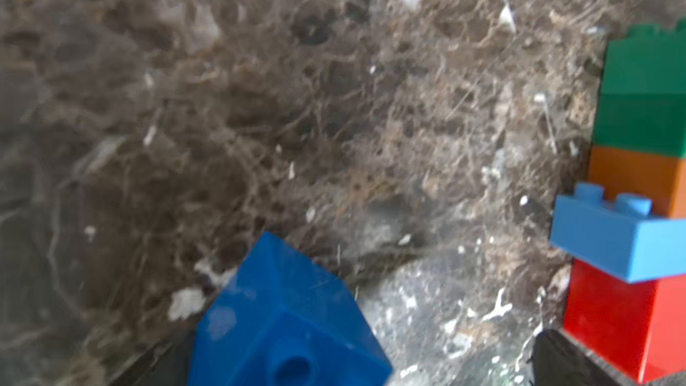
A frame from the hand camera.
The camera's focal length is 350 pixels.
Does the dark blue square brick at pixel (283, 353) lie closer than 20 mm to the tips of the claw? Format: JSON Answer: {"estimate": false}
